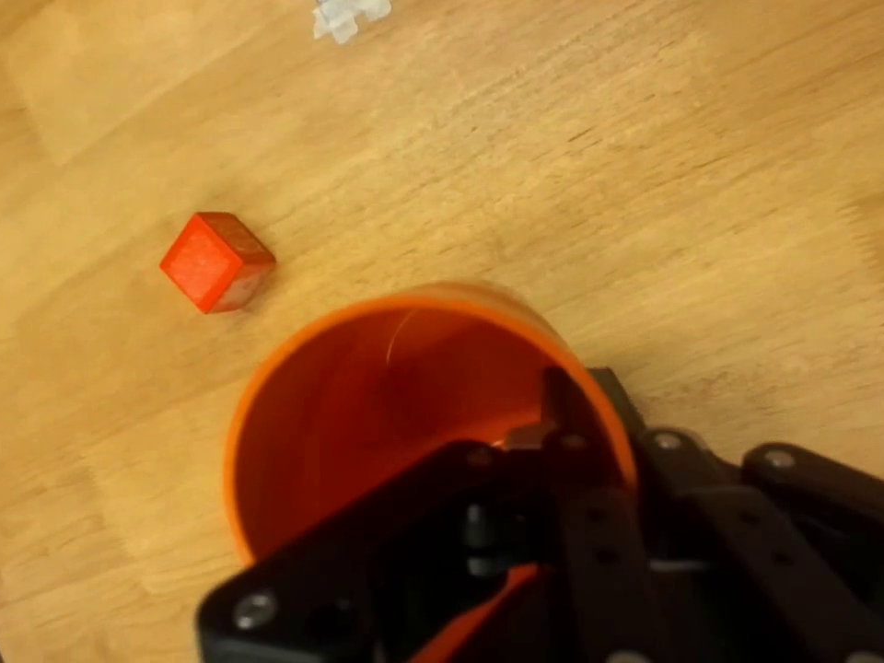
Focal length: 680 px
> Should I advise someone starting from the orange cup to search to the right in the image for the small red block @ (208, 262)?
no
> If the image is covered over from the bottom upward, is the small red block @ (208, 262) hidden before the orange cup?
no
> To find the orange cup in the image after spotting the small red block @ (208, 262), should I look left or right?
right
